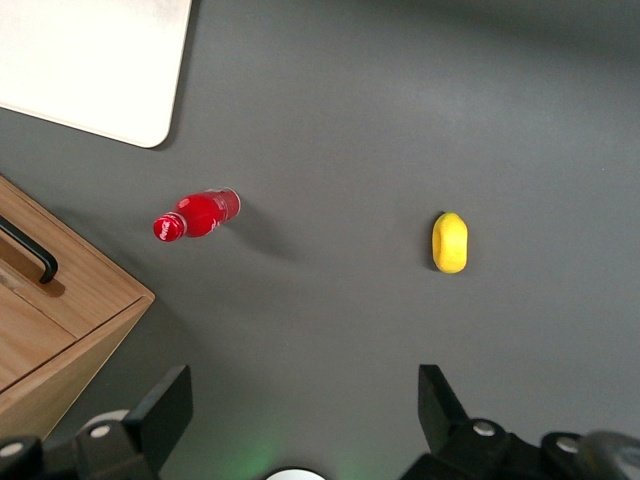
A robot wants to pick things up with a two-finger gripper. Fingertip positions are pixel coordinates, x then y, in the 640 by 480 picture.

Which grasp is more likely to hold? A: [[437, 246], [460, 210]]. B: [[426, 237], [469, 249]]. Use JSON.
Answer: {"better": "B", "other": "finger_hits_object"}

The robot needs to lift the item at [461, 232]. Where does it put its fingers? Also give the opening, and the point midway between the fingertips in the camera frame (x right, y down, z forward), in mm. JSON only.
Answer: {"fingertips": [[426, 242], [469, 242]], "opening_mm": 59, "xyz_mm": [169, 3, 530]}

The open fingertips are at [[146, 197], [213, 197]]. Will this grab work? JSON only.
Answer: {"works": false, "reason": "misses"}

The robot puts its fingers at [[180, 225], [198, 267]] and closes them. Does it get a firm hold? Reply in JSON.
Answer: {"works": false, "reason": "finger_hits_object"}

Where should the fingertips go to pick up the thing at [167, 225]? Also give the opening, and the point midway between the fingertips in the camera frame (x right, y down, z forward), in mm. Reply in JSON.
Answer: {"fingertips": [[167, 203], [188, 244]], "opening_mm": 49, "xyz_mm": [-157, -18, 414]}

